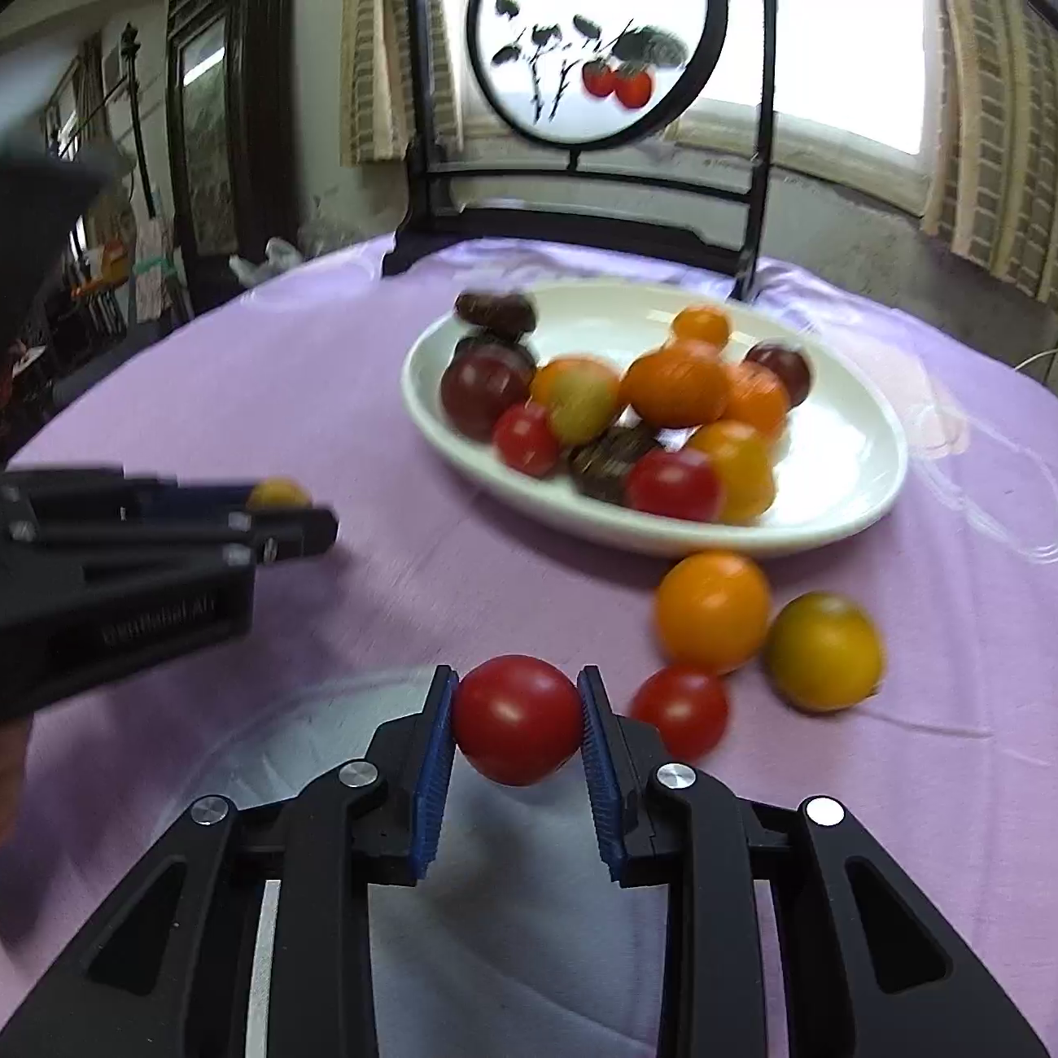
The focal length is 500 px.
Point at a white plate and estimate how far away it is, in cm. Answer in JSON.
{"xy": [843, 456], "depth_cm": 21.2}
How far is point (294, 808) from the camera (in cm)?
6.7
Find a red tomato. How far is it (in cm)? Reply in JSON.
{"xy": [518, 725], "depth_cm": 9.9}
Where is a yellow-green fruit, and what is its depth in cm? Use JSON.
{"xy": [821, 655], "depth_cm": 12.7}
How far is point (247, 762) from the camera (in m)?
0.134
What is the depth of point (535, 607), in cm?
17.2
